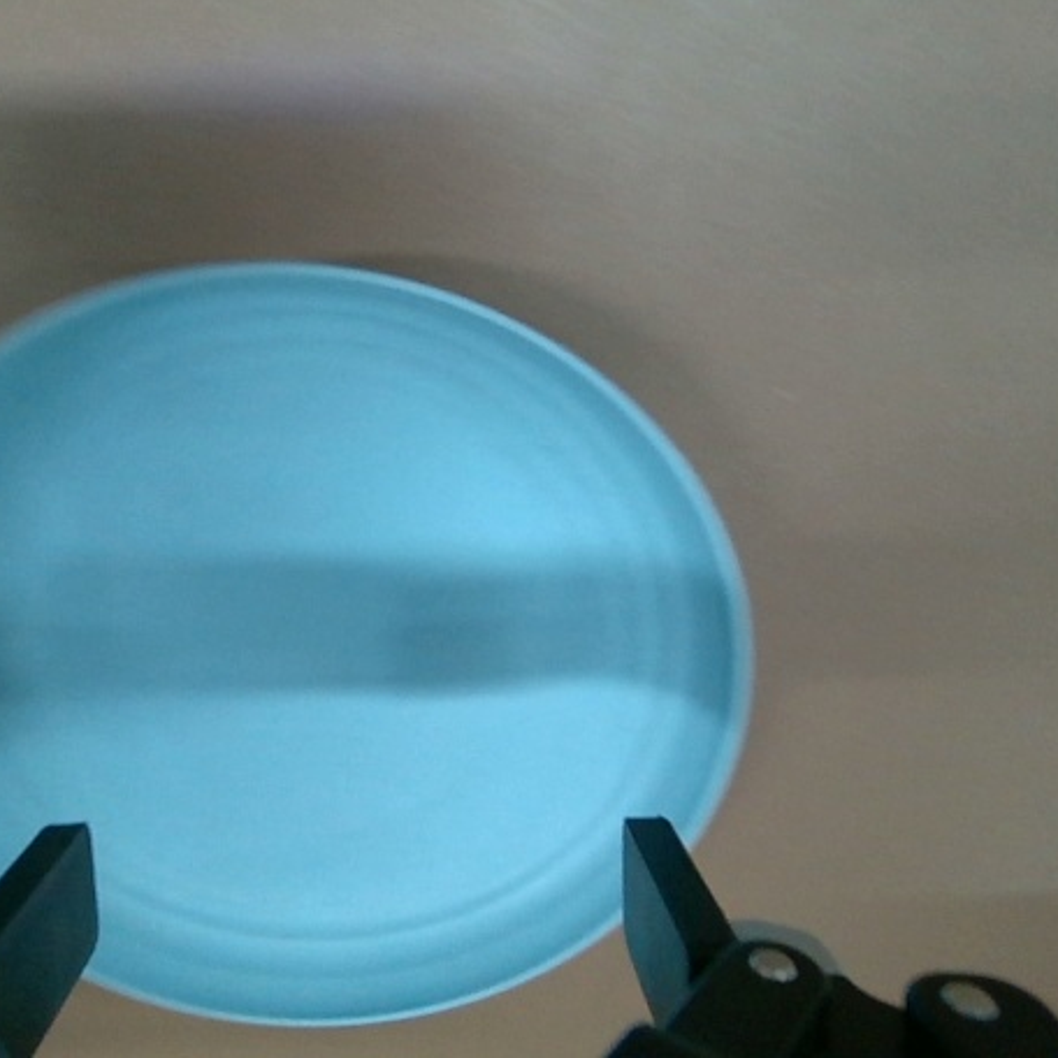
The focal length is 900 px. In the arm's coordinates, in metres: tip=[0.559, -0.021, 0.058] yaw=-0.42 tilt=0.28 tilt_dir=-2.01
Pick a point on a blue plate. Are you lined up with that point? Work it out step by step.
Blue plate: at (288, 576)
Spot straight below the gripper: (374, 656)
Gap right in the image ≈ -0.020 m
Gap up in the image ≈ 0.022 m
Image right, in the arm's axes = (cos(yaw), sin(yaw)) = (cos(-0.42), sin(-0.42)) = (0.913, -0.408)
Image up, in the arm's axes = (-sin(yaw), cos(yaw)) = (0.408, 0.913)
Move = gap right * image right + gap up * image up = -0.020 * (0.913, -0.408) + 0.022 * (0.408, 0.913) = (-0.009, 0.028) m
Goal = tip + move = (0.559, -0.021) + (-0.009, 0.028) = (0.550, 0.007) m
Distance to move = sqrt((-0.009)^2 + 0.028^2) = 0.029 m
Lined up (within 0.02 m)? 0.029 >= 0.02, so no
